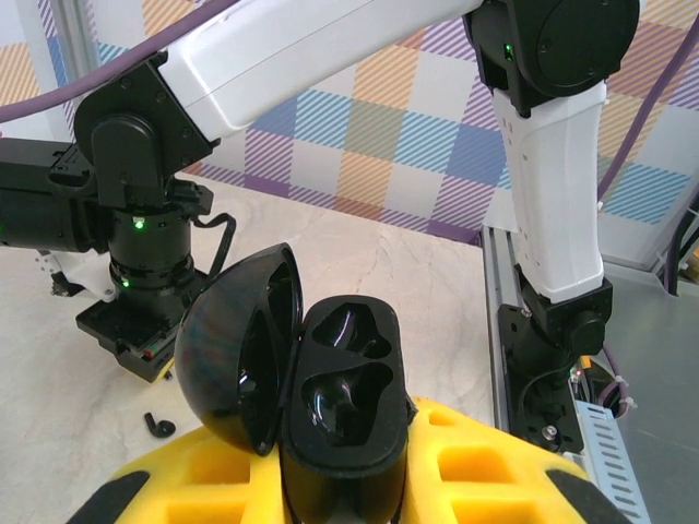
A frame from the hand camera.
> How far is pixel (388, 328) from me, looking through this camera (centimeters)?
~8.9 cm.
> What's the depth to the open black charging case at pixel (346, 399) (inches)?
~3.0 in.
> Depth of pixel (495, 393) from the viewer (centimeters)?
~46.4 cm.
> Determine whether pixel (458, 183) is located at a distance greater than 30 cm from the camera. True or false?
True.
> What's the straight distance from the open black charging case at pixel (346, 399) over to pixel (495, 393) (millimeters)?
~436 mm.
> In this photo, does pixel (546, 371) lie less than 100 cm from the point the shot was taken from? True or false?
True.
